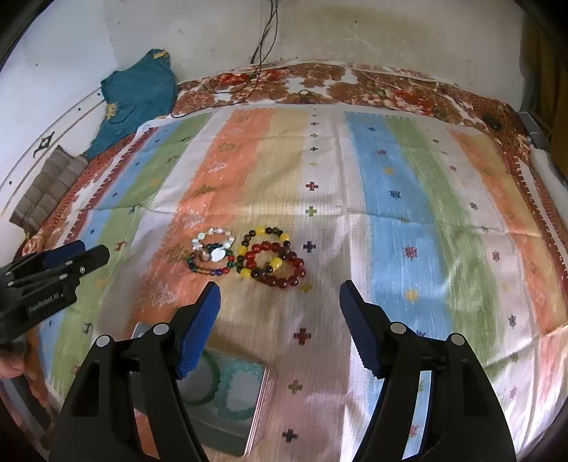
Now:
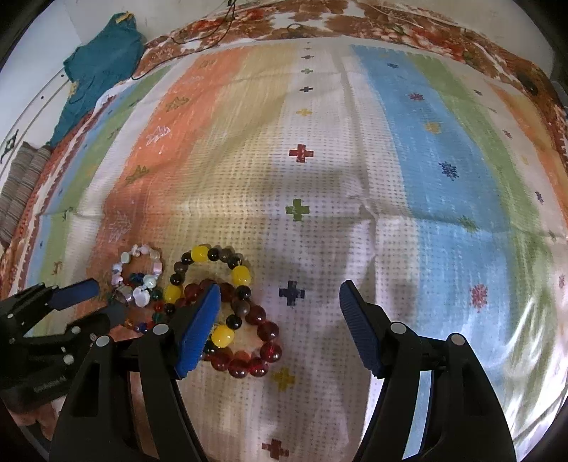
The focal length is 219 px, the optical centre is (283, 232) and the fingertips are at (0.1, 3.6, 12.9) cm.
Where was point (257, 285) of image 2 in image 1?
[292, 243]
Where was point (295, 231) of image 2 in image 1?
[310, 221]
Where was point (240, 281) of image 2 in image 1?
[284, 240]
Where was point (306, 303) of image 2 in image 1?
[316, 250]
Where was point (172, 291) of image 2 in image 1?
[243, 249]
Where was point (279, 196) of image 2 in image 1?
[302, 205]
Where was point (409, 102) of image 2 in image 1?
[376, 155]
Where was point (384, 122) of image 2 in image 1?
[358, 169]
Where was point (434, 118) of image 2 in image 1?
[391, 165]
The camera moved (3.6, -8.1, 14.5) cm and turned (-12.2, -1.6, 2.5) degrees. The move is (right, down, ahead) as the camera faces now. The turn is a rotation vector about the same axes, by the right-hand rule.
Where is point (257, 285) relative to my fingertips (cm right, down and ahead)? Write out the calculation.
Match in image 1: (292, 243)
Lens distortion: small
With the camera's turn undone = (292, 243) rotated by (12.2, 1.6, -2.5) degrees = (298, 195)
Parallax in y = 195 - 285 = -90 px
Pixels from centre = 195 - 232 = -37 px
Depth = (focal length · move down - pixels from centre · move ahead) / parallax = (219 · (-8.1) - (-37) · 14.5) / (-90) = (-1773.9 - (-536.5)) / (-90) = -1237.4 / (-90) = 13.7 cm
Right of the camera = (x - centre x) · depth / focal length = (257 - 283) · 13.7 / 219 = -1.6 cm
Down from the camera = (y - centre y) · depth / focal length = (285 - 232) · 13.7 / 219 = 3.3 cm
From the fingertips = (right, down, depth) - fingertips = (-1.6, 3.3, 13.7) - (0.1, 3.6, 12.9) = (-1.7, -0.3, 0.8) cm
Is that point where the fingertips would close? maybe
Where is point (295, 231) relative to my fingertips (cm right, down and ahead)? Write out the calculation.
Match in image 1: (310, 221)
Lens distortion: small
With the camera's turn undone = (310, 221) rotated by (12.2, 1.6, -2.5) degrees = (316, 172)
Parallax in y = 172 - 231 = -59 px
Pixels from centre = 172 - 232 = -60 px
Depth = (focal length · move down - pixels from centre · move ahead) / parallax = (219 · (-8.1) - (-60) · 14.5) / (-59) = (-1773.9 - (-870)) / (-59) = -903.9 / (-59) = 15.3 cm
Right of the camera = (x - centre x) · depth / focal length = (295 - 283) · 15.3 / 219 = 0.8 cm
Down from the camera = (y - centre y) · depth / focal length = (231 - 232) · 15.3 / 219 = -0.1 cm
From the fingertips = (right, down, depth) - fingertips = (0.8, -0.1, 15.3) - (0.1, 3.6, 12.9) = (0.7, -3.7, 2.4) cm
Is that point where the fingertips would close? no
